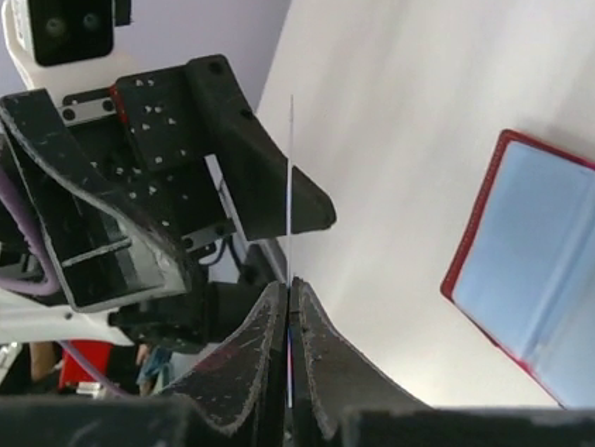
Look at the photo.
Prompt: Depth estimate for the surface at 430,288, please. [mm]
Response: 349 mm.

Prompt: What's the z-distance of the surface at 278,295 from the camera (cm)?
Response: 13.1 cm.

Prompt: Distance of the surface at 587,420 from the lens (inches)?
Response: 1.3 in.

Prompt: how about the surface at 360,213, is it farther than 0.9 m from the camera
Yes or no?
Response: No.

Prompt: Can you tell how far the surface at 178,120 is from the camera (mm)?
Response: 282 mm.

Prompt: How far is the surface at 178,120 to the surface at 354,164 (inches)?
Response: 8.4 in.

